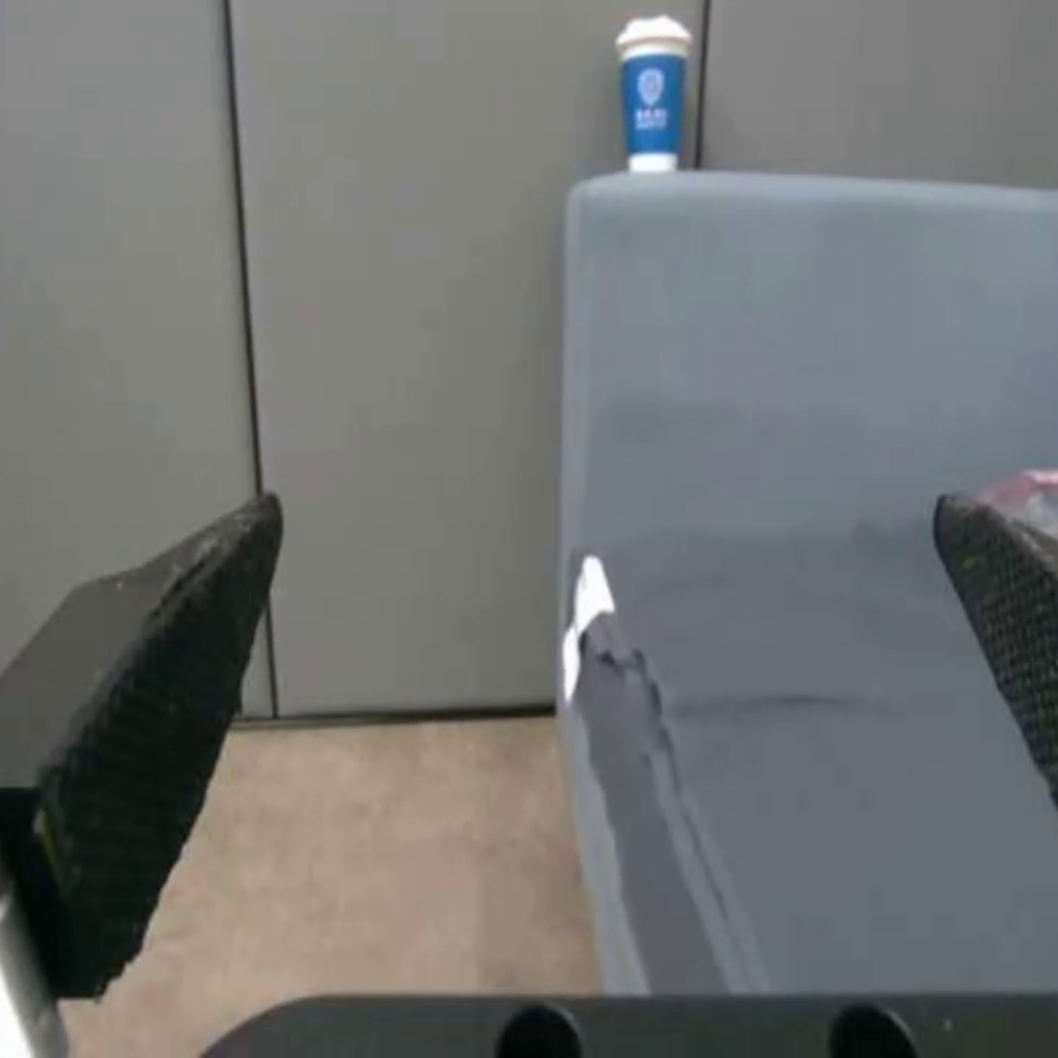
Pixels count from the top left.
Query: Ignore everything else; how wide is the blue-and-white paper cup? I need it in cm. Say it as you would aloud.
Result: Seven centimetres
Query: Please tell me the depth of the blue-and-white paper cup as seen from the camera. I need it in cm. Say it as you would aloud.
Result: Eighty-two centimetres
